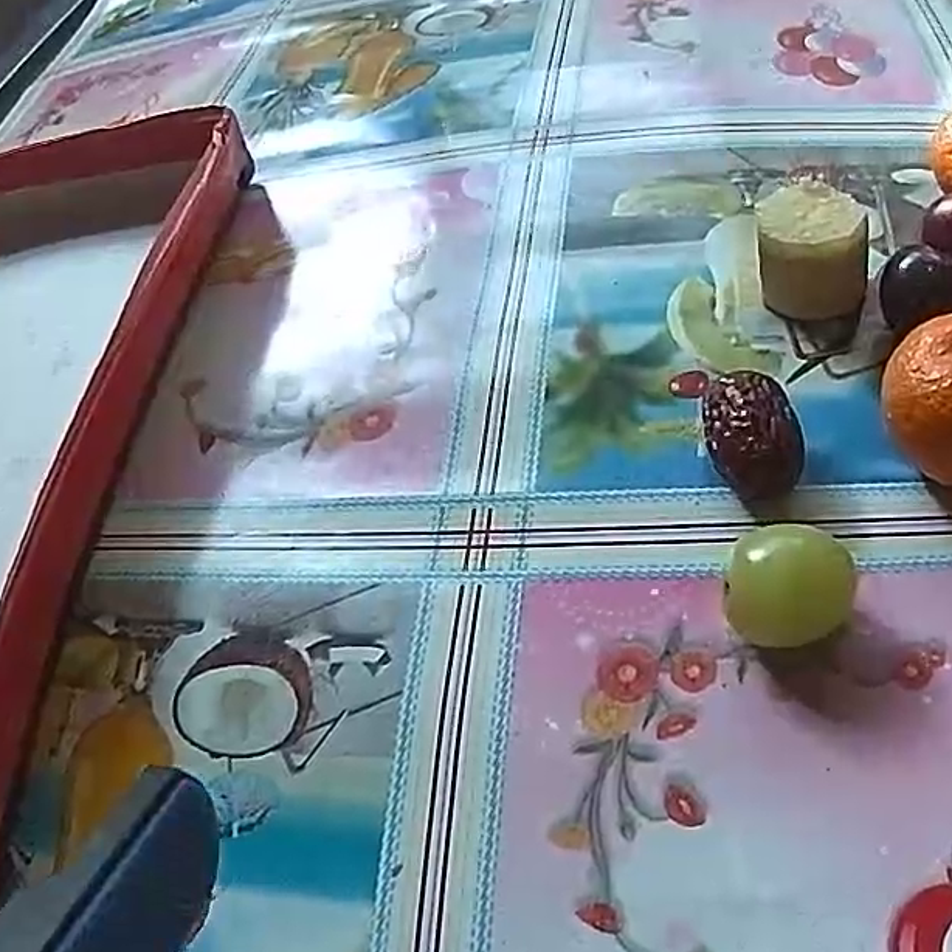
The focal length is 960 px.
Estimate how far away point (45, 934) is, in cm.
7.3
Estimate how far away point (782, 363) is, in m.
0.23
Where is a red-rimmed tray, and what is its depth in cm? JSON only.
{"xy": [131, 366], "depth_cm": 22.5}
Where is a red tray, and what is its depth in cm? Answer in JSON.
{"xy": [68, 444], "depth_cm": 19.9}
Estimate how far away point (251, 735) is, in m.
0.18
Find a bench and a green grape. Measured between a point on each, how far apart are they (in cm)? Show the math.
Bench: at (704, 940), depth ≈ 15.3 cm
Green grape: at (789, 586), depth ≈ 17.3 cm
Difference in the image plane ≈ 6.3 cm
Depth difference = 17.3 - 15.3 = 2.0 cm
Distance = √(difference in the image plane² + depth difference²) = √(6.3² + 2.0²) = 6.6 cm
